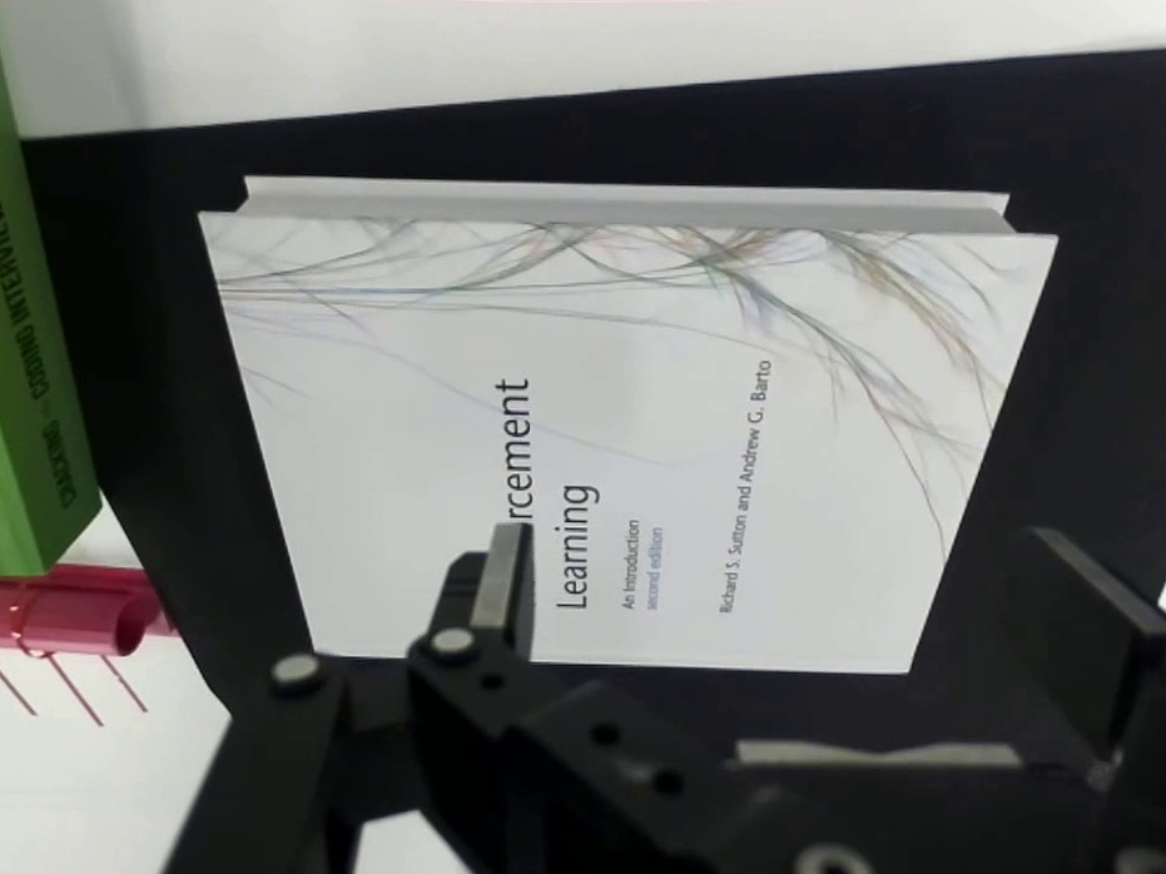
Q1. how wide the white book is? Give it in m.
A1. 0.236 metres

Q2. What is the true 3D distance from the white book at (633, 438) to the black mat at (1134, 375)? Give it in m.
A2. 0.179 metres

